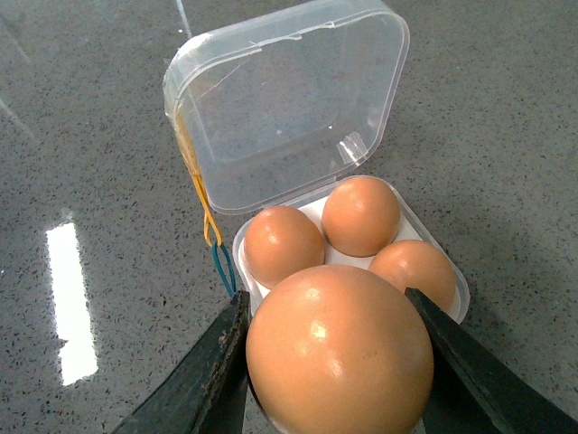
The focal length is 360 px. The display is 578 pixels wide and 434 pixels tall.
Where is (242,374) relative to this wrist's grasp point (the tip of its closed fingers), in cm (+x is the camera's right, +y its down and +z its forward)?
(-1.9, 1.5, -1.4)

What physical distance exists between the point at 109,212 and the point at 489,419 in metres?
0.26

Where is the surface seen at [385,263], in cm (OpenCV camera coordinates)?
(4.4, 1.9, 16.6)

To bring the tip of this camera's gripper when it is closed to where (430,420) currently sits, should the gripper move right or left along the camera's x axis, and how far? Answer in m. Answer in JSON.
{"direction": "right", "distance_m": 0.024}

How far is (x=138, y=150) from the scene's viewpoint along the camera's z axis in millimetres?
292

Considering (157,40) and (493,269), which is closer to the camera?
(493,269)

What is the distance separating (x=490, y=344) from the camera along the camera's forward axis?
0.19 meters

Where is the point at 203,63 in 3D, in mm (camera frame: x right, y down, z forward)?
(-29, -54, 122)

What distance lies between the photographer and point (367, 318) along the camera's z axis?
0.07 m

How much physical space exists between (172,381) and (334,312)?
0.109 feet

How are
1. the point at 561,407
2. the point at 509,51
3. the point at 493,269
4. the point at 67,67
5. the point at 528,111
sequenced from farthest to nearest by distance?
the point at 67,67 → the point at 509,51 → the point at 528,111 → the point at 493,269 → the point at 561,407

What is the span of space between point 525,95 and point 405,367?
1.044ft

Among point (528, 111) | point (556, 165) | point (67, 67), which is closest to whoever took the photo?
point (556, 165)

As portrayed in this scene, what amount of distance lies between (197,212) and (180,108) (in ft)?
0.42

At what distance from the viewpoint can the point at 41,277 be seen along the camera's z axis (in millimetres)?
236

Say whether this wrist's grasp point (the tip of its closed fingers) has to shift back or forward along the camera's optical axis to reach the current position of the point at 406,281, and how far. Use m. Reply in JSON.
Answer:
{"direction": "forward", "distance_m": 0.060}

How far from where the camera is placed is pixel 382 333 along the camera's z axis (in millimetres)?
70

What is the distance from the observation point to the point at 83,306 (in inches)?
8.74

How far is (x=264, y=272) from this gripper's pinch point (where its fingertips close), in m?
0.08

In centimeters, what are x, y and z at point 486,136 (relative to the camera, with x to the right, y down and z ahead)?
(15.2, -6.6, 27.6)

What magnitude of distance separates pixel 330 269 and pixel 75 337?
0.646ft

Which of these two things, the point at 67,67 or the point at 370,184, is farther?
the point at 67,67

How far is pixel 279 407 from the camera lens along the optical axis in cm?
7.0

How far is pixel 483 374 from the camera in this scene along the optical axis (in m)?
0.07

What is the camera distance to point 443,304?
163 mm

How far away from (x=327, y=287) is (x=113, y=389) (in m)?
0.17

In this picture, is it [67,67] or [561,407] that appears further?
[67,67]
